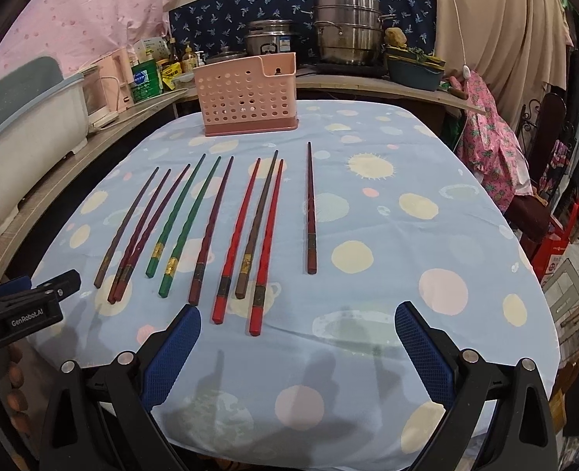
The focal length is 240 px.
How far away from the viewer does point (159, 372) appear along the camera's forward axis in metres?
0.07

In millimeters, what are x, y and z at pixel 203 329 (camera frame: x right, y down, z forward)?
(-64, 70, 162)

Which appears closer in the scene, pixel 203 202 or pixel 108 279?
pixel 108 279

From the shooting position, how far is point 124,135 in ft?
1.54

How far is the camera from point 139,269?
0.21m

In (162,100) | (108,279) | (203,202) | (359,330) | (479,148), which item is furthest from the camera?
(479,148)

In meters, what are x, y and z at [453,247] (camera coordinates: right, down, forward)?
(0.157, 0.011, 0.193)

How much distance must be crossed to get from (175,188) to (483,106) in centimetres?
112.4

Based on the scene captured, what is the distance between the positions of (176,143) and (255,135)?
176mm

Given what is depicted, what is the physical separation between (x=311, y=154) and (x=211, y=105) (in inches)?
9.03

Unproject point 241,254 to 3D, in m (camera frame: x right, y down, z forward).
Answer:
(-0.043, 0.017, 0.212)

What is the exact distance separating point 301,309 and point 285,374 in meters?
0.05

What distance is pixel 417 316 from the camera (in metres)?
0.09

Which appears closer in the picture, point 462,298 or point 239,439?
point 239,439

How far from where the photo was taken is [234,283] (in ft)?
0.62

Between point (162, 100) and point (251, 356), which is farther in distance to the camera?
point (162, 100)

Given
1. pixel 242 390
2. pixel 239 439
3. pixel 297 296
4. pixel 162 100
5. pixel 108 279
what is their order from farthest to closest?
pixel 162 100, pixel 108 279, pixel 297 296, pixel 242 390, pixel 239 439

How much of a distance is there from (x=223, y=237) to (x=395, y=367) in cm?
18.6

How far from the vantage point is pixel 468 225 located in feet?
0.69

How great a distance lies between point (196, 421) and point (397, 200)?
0.28 m

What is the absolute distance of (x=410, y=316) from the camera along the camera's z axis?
9.4cm

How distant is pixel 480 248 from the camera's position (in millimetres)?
188

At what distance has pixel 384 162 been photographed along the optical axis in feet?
1.00
